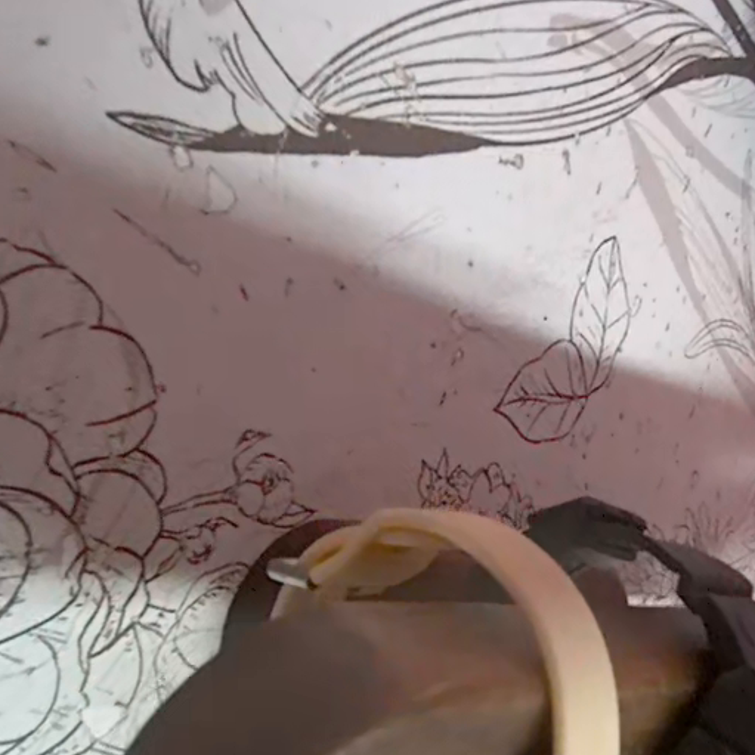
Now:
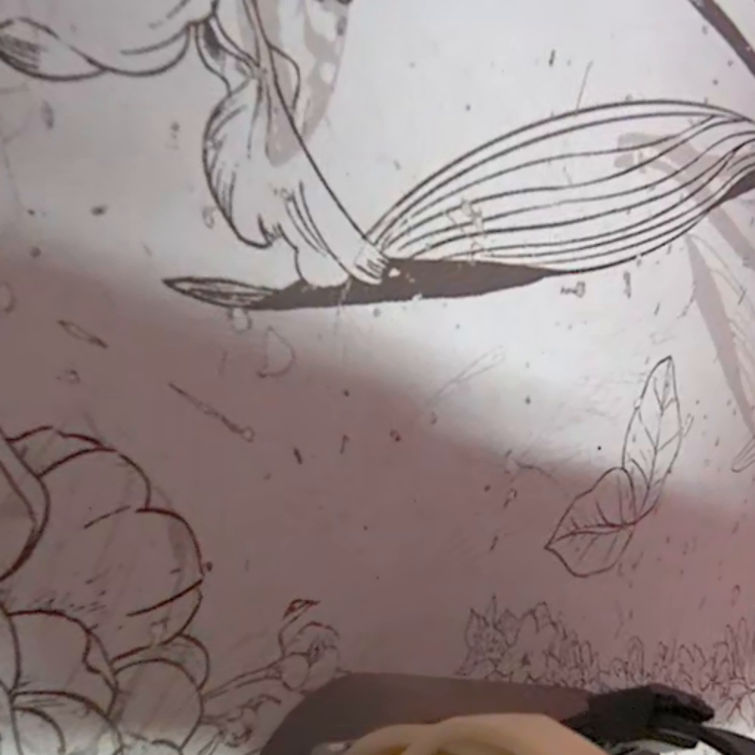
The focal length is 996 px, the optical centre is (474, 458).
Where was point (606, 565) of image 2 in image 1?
[558, 434]
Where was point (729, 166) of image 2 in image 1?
[666, 55]
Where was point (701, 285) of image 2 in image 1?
[643, 170]
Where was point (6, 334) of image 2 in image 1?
out of view
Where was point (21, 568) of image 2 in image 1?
out of view
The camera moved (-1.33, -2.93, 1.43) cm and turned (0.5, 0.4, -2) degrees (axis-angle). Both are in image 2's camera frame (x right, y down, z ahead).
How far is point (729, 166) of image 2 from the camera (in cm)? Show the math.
In image 1: (666, 55)
Lens distortion: small, but non-square pixels can throw off triangulation
Estimated depth ≈ 28.0 cm
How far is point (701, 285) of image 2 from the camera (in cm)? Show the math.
In image 1: (643, 170)
Lens distortion: small, but non-square pixels can throw off triangulation
Estimated depth ≈ 27.8 cm
